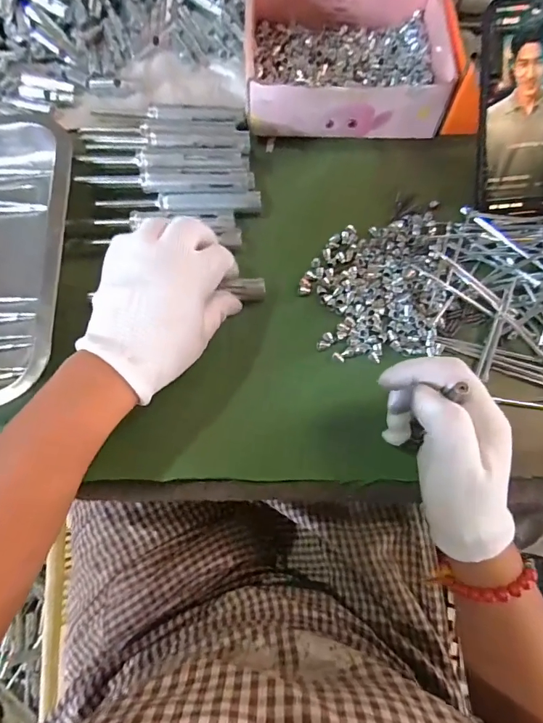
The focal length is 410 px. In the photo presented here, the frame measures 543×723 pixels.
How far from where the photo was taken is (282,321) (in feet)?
1.12

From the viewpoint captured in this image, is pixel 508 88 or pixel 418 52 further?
pixel 418 52

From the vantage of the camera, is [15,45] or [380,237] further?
[15,45]

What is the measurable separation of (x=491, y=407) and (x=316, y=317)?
0.513 ft

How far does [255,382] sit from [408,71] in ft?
1.06

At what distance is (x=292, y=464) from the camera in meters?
0.31

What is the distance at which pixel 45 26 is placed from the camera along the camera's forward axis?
423 millimetres

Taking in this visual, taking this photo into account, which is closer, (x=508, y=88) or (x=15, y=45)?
(x=508, y=88)

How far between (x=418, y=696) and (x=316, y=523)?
0.22 metres

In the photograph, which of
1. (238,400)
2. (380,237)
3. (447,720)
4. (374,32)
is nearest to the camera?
(447,720)

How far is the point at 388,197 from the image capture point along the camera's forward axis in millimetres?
367

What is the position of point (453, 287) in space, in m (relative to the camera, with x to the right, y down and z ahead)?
(0.153, -0.062, 0.338)

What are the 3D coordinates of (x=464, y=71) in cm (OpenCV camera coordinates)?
(15.7, -23.5, 33.8)

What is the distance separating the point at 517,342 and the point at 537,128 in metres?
0.18

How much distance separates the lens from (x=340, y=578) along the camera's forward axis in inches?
15.83

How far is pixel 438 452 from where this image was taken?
227 millimetres

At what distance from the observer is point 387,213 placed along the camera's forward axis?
36.3 cm

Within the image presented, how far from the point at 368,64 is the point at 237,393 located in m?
0.34

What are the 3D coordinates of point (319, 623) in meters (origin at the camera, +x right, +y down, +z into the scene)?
(0.042, 0.230, 0.339)

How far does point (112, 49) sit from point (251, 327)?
0.33 meters

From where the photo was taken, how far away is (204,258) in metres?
0.30

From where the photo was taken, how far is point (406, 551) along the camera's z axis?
1.313 ft

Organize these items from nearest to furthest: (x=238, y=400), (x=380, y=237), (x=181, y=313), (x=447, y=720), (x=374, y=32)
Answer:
(x=447, y=720), (x=181, y=313), (x=238, y=400), (x=380, y=237), (x=374, y=32)
